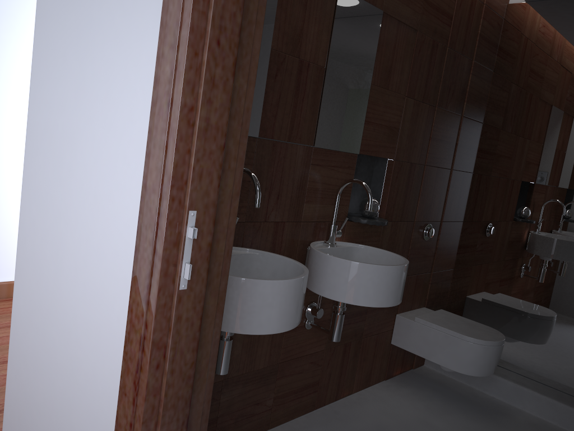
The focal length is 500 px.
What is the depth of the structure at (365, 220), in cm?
243.9
